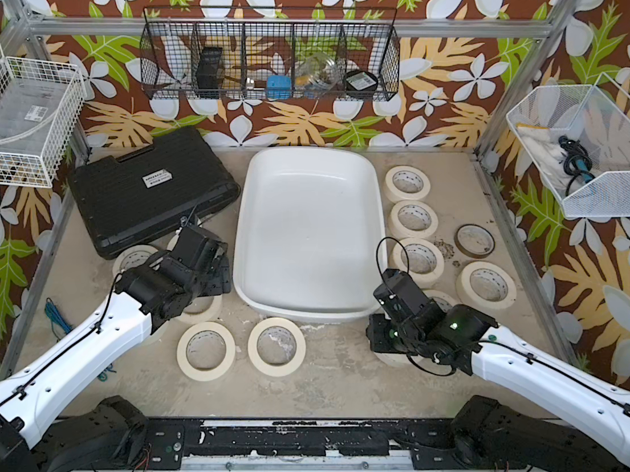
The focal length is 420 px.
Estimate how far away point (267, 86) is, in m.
0.97
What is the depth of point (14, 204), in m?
0.94
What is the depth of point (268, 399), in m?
0.81
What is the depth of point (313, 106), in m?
1.17
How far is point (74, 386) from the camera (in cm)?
46.2
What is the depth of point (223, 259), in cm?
75.4
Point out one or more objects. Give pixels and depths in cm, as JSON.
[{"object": "aluminium frame", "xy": [49, 195], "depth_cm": 110.2}, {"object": "black wire basket", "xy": [202, 53], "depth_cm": 99.5}, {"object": "black plastic tool case", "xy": [177, 180], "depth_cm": 106.8}, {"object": "black base rail", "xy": [177, 442], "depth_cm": 75.5}, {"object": "white wire basket", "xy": [15, 121], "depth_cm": 80.2}]
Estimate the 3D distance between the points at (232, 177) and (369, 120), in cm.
43.7
